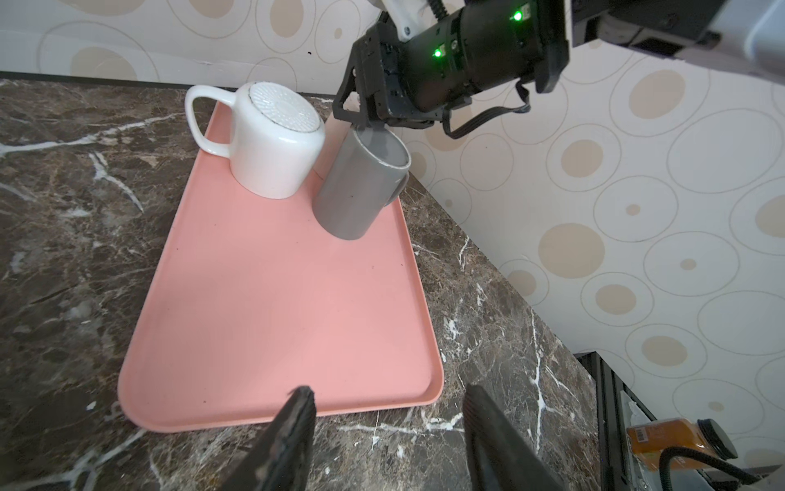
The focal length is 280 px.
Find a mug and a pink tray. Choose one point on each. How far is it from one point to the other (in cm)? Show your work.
Mug: at (276, 137), depth ≈ 26.2 cm
Pink tray: at (279, 307), depth ≈ 25.6 cm
Difference in the image plane ≈ 15.1 cm
Depth difference = 26.2 − 25.6 = 0.6 cm
Total distance = √(difference in the image plane² + depth difference²) = √(15.1² + 0.6²) = 15.1 cm
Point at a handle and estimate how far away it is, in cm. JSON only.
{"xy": [200, 91], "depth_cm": 24.9}
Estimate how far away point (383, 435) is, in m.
0.244
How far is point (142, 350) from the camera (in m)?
0.186
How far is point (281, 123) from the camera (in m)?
0.266
